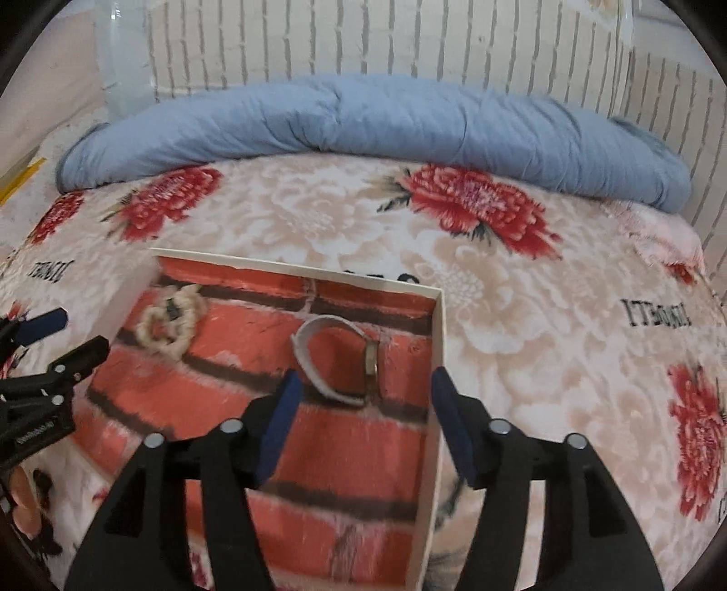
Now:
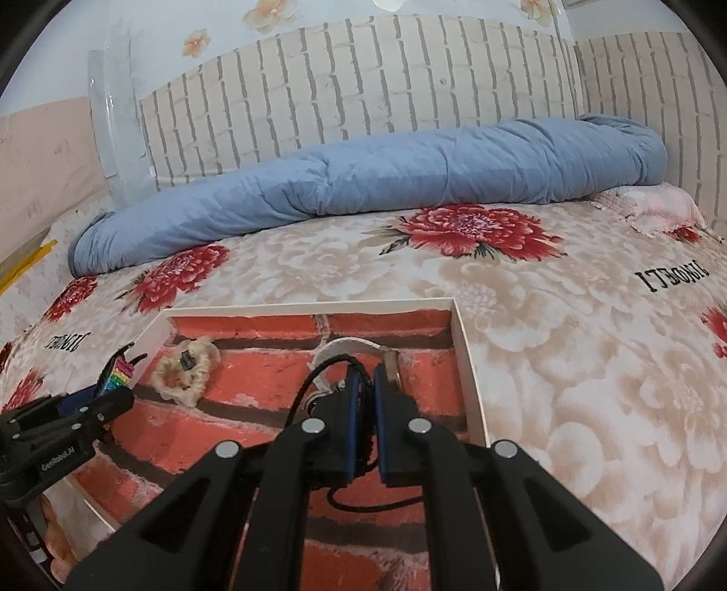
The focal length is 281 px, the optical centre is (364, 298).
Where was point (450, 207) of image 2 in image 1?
[458, 169]
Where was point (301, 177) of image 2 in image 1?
[309, 108]
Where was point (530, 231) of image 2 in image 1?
[532, 220]
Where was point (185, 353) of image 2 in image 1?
[171, 301]
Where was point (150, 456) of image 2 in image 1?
[137, 409]
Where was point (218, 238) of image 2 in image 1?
[213, 160]
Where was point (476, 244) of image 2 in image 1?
[476, 222]
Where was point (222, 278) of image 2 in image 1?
[212, 210]
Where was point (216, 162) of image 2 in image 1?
[221, 76]
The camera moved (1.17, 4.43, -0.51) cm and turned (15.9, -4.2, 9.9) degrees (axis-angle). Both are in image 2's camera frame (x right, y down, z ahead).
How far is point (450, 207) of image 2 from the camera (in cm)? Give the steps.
Match in image 1: (458, 169)
Lens distortion: too large to triangulate
Estimated depth ≈ 53.5 cm
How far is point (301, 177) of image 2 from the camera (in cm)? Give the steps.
Match in image 1: (309, 108)
Lens distortion: too large to triangulate
Estimated depth ≈ 53.6 cm
